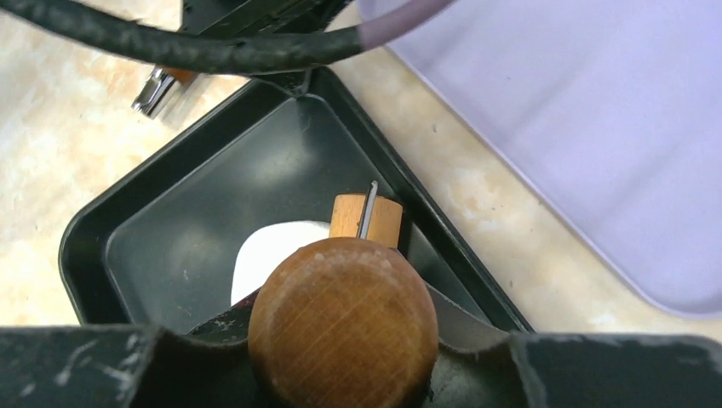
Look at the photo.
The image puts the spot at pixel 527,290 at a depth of 8.8 in.
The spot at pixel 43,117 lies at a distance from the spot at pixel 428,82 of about 13.0 in.
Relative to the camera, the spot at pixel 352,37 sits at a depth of 3.8 in.
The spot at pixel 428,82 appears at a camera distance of 10.0 in.
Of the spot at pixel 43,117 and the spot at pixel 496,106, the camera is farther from the spot at pixel 43,117.
